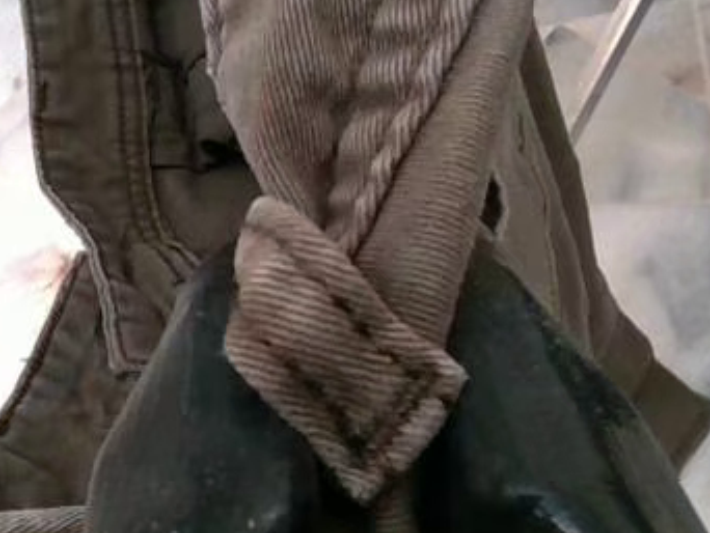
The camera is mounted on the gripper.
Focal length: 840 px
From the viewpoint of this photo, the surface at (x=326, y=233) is 6.9 cm away.
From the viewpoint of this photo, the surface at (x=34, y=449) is 12.0 cm away.
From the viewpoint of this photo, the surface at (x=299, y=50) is 7.5 cm away.
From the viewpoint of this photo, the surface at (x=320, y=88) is 7.5 cm away.
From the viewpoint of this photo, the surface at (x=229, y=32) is 8.0 cm away.
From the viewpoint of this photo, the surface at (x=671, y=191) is 99.7 cm away.
